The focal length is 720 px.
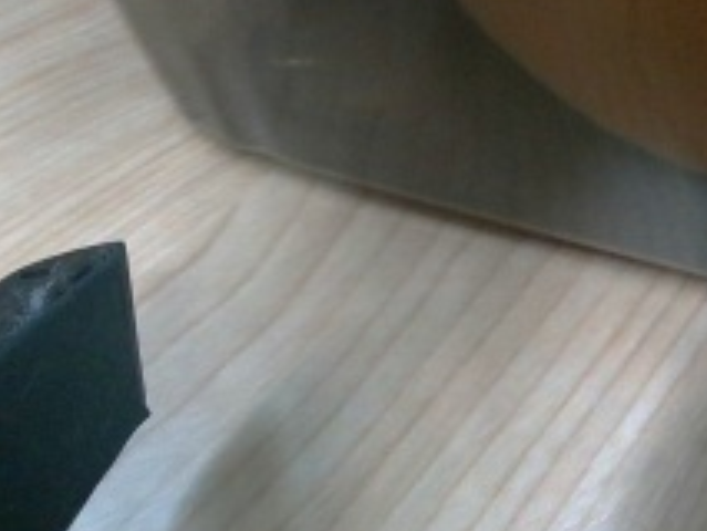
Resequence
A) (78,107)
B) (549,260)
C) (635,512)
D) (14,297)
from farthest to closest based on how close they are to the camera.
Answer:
(78,107), (549,260), (635,512), (14,297)

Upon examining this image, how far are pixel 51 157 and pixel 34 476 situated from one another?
0.08 metres

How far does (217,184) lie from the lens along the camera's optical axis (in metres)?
0.14

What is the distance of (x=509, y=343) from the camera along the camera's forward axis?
118mm

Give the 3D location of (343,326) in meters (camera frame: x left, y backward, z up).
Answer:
(0.001, -0.122, -0.010)

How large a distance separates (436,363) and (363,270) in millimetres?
21

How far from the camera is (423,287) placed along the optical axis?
12.4 cm

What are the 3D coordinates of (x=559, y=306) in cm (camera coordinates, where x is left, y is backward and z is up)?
(-3.5, -12.1, -0.7)

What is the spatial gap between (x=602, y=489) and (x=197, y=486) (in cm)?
6.1

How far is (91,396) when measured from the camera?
0.275 ft

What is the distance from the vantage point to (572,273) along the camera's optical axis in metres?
0.12

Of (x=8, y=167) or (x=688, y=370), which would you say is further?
(x=8, y=167)

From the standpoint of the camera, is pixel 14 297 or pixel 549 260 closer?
pixel 14 297

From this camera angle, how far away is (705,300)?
11.9 cm

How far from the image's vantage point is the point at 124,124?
0.15 meters

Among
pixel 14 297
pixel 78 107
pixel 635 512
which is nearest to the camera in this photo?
pixel 14 297

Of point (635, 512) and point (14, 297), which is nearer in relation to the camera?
point (14, 297)

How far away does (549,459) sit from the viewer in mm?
109

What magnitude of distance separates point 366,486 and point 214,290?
0.04 metres

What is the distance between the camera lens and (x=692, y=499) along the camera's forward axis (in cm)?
10.4

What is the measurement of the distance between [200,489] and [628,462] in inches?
2.56

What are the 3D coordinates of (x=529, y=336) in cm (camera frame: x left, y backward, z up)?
(-3.0, -11.9, -1.2)
